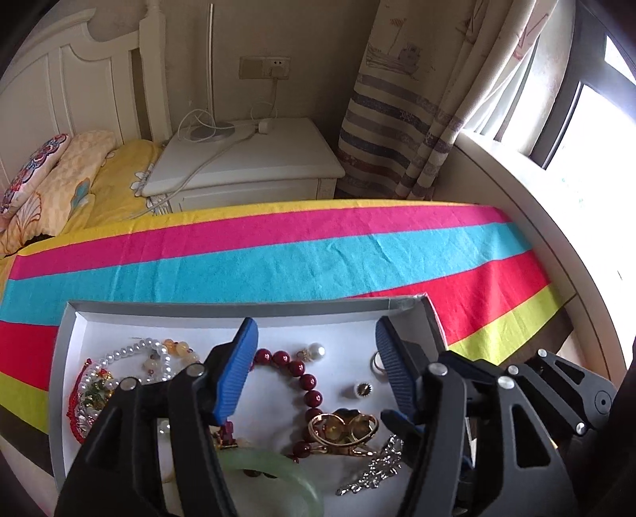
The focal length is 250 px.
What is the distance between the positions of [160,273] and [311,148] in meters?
0.601

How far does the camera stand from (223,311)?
15.3cm

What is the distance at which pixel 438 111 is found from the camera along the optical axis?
1.306 feet

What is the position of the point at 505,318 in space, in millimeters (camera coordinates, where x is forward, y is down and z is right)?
(208, 64, 211)

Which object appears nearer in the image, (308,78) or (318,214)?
(318,214)

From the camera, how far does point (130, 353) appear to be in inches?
5.33

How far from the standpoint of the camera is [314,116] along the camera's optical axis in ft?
2.762

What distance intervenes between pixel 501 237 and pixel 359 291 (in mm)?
271

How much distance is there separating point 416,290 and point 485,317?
8.3cm

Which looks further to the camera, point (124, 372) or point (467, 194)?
point (467, 194)

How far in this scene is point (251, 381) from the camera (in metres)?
0.147

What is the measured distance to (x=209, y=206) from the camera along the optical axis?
583 mm

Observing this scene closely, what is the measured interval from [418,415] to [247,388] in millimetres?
117

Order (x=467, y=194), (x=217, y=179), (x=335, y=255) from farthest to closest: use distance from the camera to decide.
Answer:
(x=217, y=179), (x=467, y=194), (x=335, y=255)

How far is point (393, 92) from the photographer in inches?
20.05

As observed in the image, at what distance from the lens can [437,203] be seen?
31.4cm

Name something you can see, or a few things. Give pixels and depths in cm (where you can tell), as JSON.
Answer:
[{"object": "pearl earring", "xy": [316, 350], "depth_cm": 15.9}, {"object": "dark red bead bracelet", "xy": [302, 378]}, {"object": "striped cloth", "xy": [318, 255], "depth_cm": 22.6}, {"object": "white nightstand", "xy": [247, 159], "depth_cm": 58.6}, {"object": "green bangle", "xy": [278, 469]}, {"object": "curtain", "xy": [417, 119], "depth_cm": 53.6}]

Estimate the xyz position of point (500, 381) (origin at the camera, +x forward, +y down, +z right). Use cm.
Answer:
(6.5, 4.5, 6.9)
